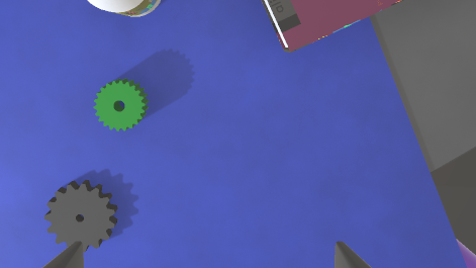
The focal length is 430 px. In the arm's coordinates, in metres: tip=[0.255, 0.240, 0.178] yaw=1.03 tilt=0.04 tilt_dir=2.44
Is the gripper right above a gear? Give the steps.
Gear: at (113, 107)
Where the gripper would land: (214, 145)
Error right in the image: about -0.072 m
Error up in the image: about 0.033 m
Image right, in the arm's axes = (cos(yaw), sin(yaw)) = (cos(1.03), sin(1.03)) = (0.515, 0.857)
Image up, in the arm's axes = (-sin(yaw), cos(yaw)) = (-0.857, 0.515)
Move = error right * image right + error up * image up = -0.072 * (0.515, 0.857) + 0.033 * (-0.857, 0.515) = (-0.065, -0.045) m
Target = tip + move = (0.255, 0.240) + (-0.065, -0.045) = (0.190, 0.195) m
Length of the move = sqrt((-0.065)^2 + (-0.045)^2) = 0.079 m
Lined up (within 0.02 m)? 0.079 >= 0.02, so no
